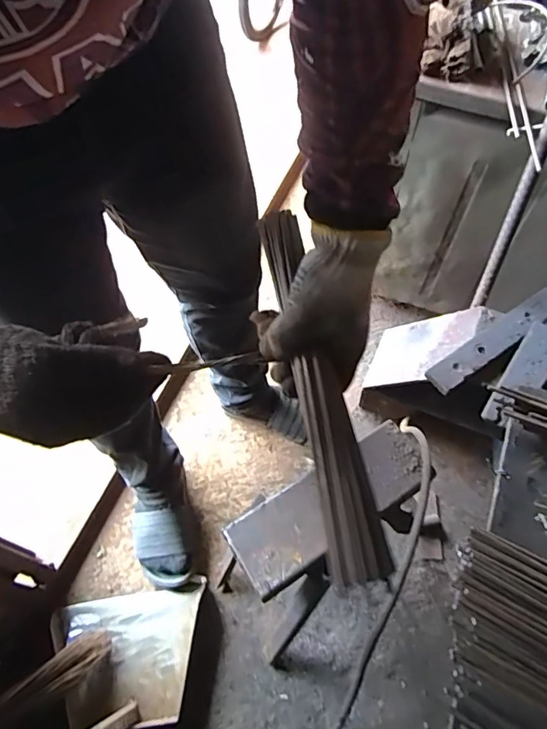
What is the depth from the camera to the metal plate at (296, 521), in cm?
65.0
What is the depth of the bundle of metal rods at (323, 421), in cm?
40.0
